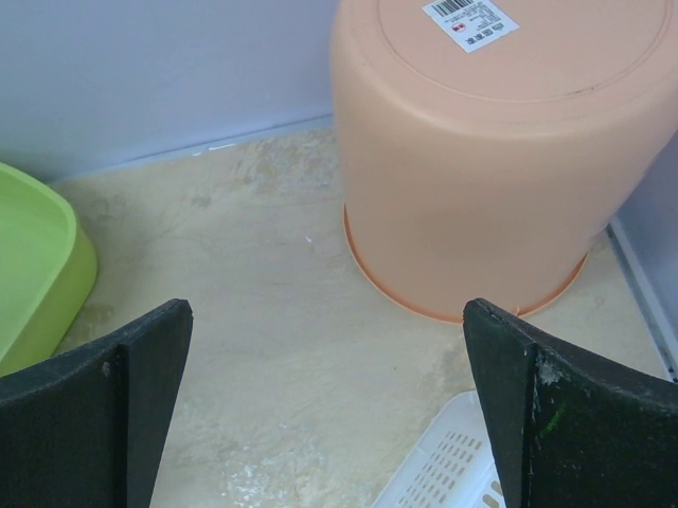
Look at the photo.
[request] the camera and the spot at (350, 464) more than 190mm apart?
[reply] yes
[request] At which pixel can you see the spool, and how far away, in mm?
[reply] I can't answer that: there isn't a spool in the photo.
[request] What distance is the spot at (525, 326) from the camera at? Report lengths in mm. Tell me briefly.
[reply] I'd say 115mm.
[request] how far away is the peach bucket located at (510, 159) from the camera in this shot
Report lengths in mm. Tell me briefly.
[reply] About 224mm from the camera.
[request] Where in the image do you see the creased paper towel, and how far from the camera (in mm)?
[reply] This photo doesn't show any creased paper towel.
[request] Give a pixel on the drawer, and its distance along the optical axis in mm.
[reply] I don't see the drawer anywhere in the frame.
